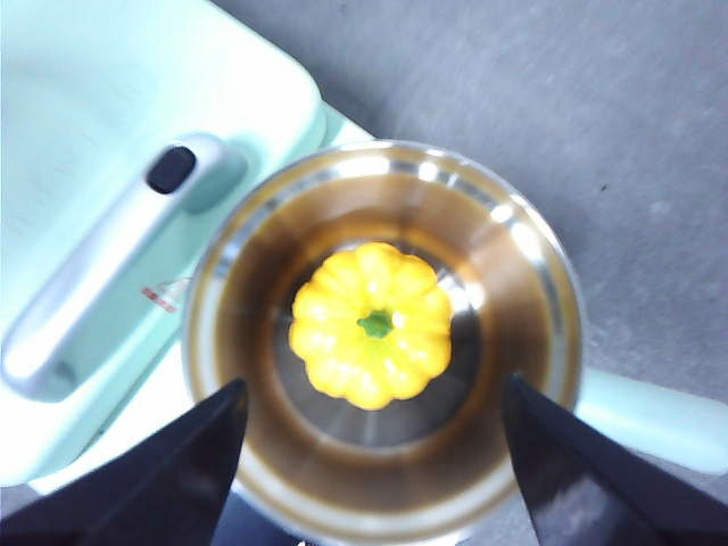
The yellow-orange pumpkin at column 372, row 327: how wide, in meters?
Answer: 0.071 m
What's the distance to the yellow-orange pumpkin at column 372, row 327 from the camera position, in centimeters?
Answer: 23.0 cm
